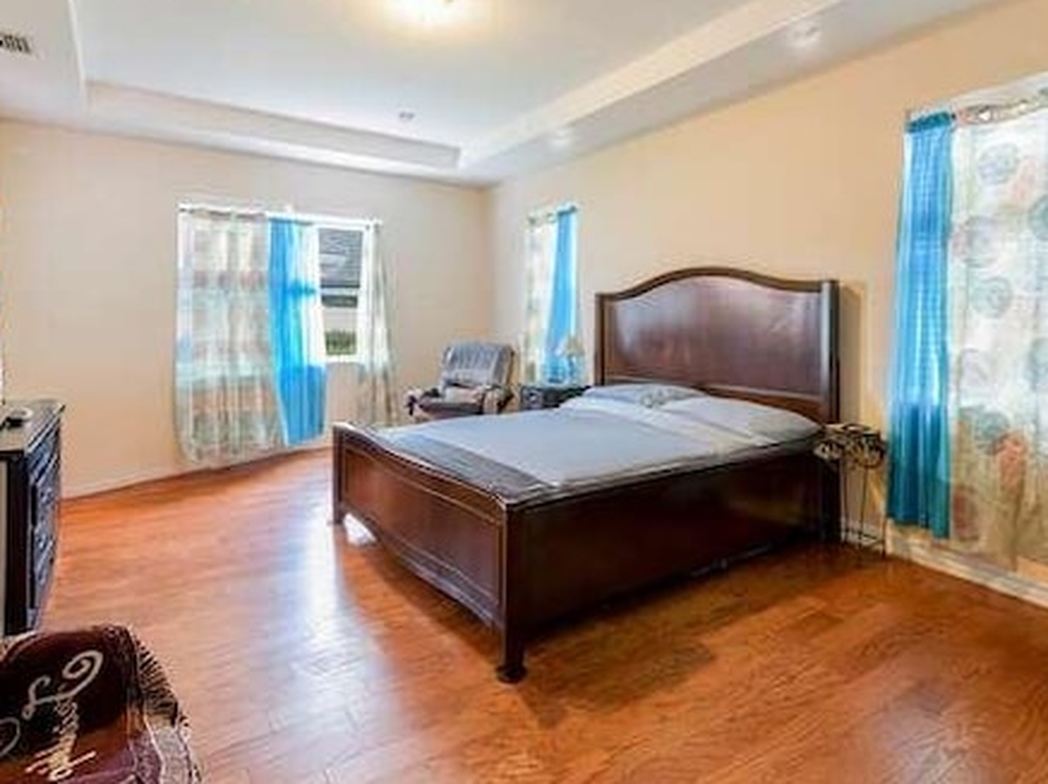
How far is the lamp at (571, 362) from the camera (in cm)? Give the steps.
Edges: (571, 332), (571, 384)
Real size ≈ 41.3 cm
Size in pixels = 384 - 332 = 52 px
Focal length ≈ 640 px
Distance from the camera = focal length · real size / size in pixels = 640 · 41.3 / 52 = 508.3 cm
